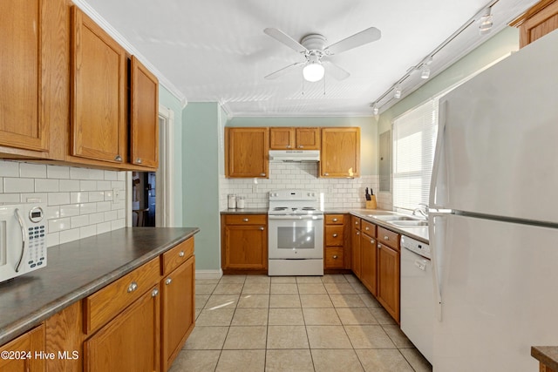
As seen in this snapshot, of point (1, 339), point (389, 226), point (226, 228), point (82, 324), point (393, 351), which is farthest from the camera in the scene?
point (226, 228)

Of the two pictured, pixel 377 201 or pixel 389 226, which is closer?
pixel 389 226

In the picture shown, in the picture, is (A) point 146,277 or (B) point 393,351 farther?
(B) point 393,351

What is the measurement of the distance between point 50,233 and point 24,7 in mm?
1178

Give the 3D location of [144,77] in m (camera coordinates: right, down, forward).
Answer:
(-1.03, -0.83, 2.07)

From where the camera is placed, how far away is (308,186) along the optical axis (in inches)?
176

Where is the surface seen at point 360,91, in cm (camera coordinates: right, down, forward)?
(103, -120, 342)

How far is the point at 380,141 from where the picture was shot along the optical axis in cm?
438

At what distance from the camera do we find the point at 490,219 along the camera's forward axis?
41.4 inches

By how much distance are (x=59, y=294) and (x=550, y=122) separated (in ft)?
5.44

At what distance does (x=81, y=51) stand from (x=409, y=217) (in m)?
3.25

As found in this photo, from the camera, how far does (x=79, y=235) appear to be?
1.86 metres

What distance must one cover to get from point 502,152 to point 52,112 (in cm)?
187

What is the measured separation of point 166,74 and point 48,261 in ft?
7.51

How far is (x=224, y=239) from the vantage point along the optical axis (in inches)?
154

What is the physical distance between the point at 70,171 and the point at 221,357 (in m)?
1.71

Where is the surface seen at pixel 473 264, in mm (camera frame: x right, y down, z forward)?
(817, 329, 1138)

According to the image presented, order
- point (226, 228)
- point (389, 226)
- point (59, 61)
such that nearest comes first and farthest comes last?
point (59, 61) → point (389, 226) → point (226, 228)

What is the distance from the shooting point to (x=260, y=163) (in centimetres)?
421

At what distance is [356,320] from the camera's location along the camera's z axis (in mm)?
2604

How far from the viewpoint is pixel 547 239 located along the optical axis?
2.72 ft

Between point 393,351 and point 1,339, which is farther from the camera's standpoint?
point 393,351

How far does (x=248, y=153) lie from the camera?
4.21 metres
